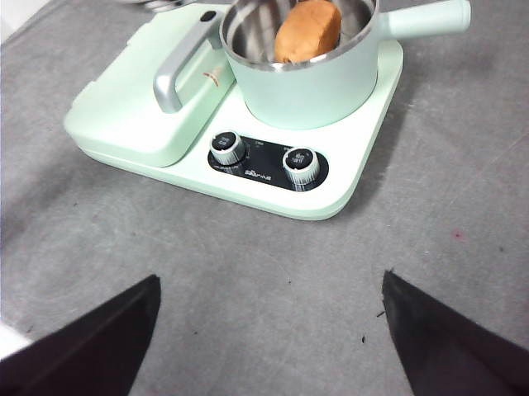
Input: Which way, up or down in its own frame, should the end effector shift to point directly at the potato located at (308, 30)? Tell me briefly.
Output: Move up.
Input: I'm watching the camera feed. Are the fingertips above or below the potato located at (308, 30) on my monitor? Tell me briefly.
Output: The fingertips appear below the potato located at (308, 30) in the picture.
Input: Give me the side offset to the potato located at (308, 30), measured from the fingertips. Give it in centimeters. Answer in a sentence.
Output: The TCP must translate sideways to align with the potato located at (308, 30), by 3.5 cm to the right.
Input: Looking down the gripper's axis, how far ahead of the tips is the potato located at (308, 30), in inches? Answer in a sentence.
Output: The approach depth from the fingertips to the potato located at (308, 30) is about 11.2 in.
